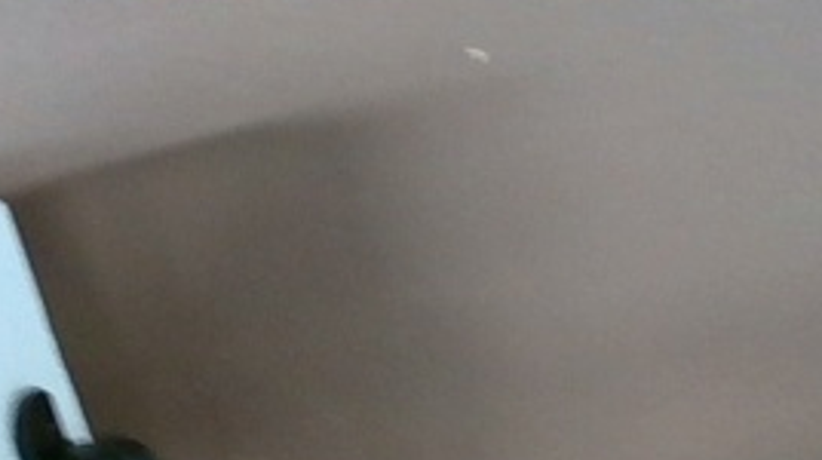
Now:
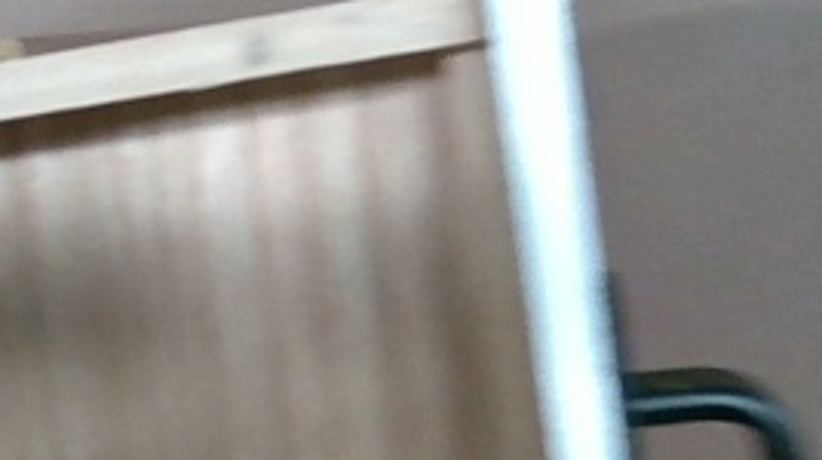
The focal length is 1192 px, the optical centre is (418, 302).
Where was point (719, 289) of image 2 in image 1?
[262, 322]
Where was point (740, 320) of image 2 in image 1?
[281, 341]
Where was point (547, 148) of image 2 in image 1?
out of view
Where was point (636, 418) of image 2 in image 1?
out of view
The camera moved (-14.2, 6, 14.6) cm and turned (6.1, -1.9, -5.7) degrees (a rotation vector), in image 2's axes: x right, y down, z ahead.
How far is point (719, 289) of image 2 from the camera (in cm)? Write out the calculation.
Same point in image 1: (262, 322)
Lens distortion: small
With the camera's turn undone = (262, 322) rotated by (-6.1, 1.9, 5.7) degrees = (294, 435)
Shift in x = 294 - 719 = -425 px
Pixels from centre = 294 - 418 = -124 px
Depth = (focal length · move right - pixels from centre · move ahead) / shift = (1192 · (-14.2) - (-124) · 14.6) / (-425) = (-16926.4 - (-1810.4)) / (-425) = -15116 / (-425) = 35.6 cm
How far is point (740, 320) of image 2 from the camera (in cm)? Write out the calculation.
Same point in image 1: (281, 341)
Lens distortion: small
With the camera's turn undone = (281, 341) rotated by (-6.1, 1.9, 5.7) degrees = (310, 456)
Shift in x = 310 - 740 = -430 px
Pixels from centre = 310 - 418 = -108 px
Depth = (focal length · move right - pixels from centre · move ahead) / shift = (1192 · (-14.2) - (-108) · 14.6) / (-430) = (-16926.4 - (-1576.8)) / (-430) = -15349.6 / (-430) = 35.7 cm
